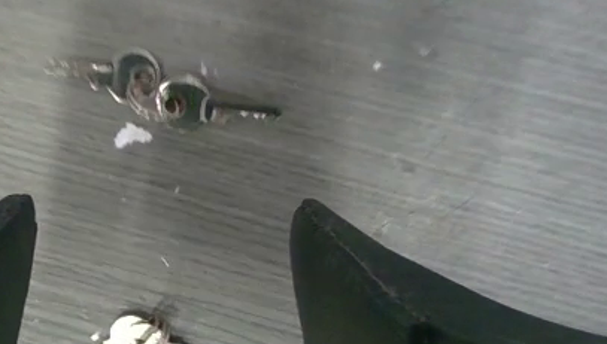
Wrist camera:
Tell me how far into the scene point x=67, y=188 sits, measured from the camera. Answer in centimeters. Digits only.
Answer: 17.5
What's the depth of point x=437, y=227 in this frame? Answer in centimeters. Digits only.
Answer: 18.3
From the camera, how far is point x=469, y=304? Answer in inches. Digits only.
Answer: 3.6
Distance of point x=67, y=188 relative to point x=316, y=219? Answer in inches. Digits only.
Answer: 3.2
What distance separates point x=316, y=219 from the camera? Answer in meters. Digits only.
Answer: 0.131
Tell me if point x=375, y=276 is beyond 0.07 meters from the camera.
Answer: Yes.
